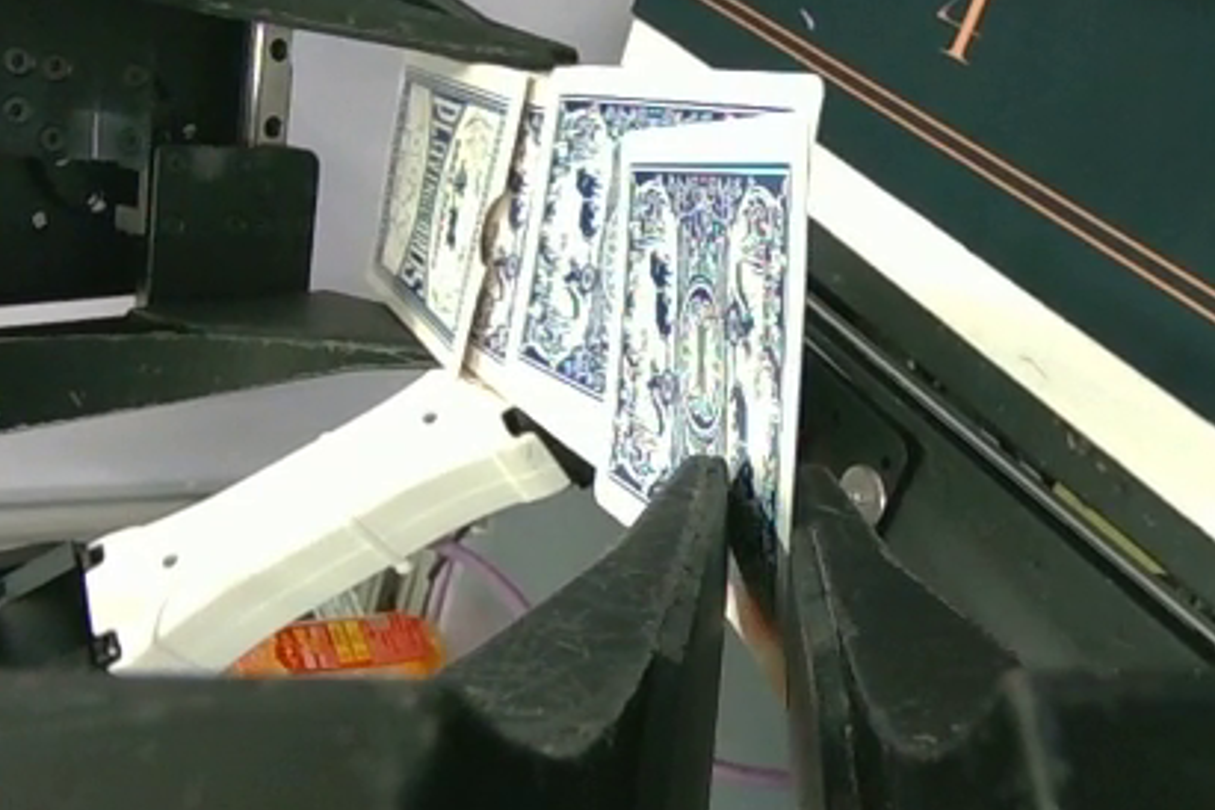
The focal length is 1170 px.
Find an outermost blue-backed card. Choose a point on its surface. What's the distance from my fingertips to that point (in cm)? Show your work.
Where the fingertips would meet: at (754, 479), depth ≈ 14.9 cm
Outermost blue-backed card: at (459, 113), depth ≈ 26.6 cm
Ahead = object depth - fingertip depth = 26.6 - 14.9 = 11.7 cm
Right of the fingertips ≈ -7.0 cm
Down from the fingertips ≈ -6.9 cm
Straight-line distance = √(ahead² + right² + down²) = √(11.7² + (-7.0)² + (-6.9)²) = 15.3 cm
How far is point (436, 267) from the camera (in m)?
0.268
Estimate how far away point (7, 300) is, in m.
0.257
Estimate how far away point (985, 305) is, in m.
0.497
